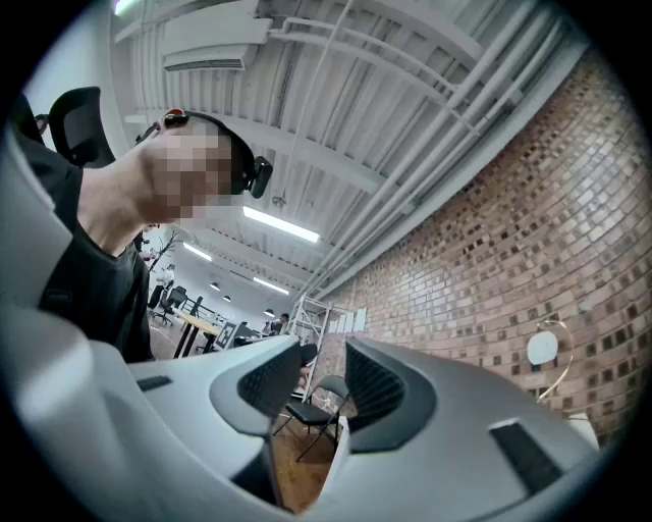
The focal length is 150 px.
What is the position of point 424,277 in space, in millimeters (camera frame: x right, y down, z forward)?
(830, 134, 1152)

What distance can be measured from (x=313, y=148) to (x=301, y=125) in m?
0.285

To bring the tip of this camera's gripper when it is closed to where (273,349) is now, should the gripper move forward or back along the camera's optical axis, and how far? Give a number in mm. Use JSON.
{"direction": "back", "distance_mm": 25}

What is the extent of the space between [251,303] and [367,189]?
390.6 centimetres

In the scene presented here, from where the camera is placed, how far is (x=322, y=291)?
4033 mm

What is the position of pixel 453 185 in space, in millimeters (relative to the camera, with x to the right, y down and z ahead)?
(1192, -711, 1089)

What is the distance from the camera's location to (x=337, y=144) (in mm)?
1530

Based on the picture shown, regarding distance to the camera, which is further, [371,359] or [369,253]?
[369,253]

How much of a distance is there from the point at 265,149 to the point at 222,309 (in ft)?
12.838

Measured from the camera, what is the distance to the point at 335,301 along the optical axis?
113.69 inches

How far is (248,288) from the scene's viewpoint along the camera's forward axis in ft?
13.124

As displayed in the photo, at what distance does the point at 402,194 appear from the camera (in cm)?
138.7

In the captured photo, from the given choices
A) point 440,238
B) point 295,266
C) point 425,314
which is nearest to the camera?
point 425,314

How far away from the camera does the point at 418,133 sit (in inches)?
46.21

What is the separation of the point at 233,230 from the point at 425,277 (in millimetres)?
3878

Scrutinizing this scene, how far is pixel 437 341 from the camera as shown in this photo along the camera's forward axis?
809 millimetres

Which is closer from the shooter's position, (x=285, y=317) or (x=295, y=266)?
(x=285, y=317)

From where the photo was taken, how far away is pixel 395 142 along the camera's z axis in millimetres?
1338

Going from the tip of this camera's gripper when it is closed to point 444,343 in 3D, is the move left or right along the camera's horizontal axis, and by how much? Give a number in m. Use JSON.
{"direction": "right", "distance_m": 0.758}

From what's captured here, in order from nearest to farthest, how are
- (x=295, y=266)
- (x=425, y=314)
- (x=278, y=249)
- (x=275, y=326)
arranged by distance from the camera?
(x=425, y=314) → (x=275, y=326) → (x=278, y=249) → (x=295, y=266)

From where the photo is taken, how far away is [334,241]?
2898 mm

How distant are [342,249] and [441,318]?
190.2 cm

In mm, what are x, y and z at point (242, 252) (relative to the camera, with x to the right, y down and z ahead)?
(-2128, -244, 3704)

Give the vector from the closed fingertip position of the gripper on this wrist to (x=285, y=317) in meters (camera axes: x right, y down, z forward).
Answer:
(-0.873, 1.197, 3.165)

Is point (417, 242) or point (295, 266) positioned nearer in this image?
point (417, 242)

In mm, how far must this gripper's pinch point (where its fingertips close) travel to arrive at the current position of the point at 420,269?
1412

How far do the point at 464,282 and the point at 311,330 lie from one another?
2821 millimetres
